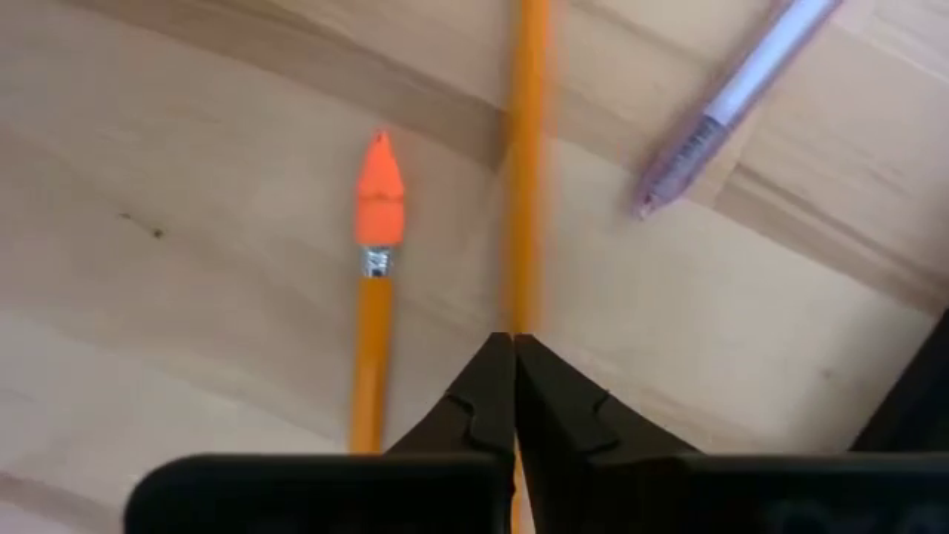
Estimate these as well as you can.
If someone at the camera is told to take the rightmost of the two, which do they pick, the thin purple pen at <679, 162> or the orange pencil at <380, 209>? The thin purple pen
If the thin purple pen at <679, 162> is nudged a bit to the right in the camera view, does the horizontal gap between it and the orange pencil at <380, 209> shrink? No
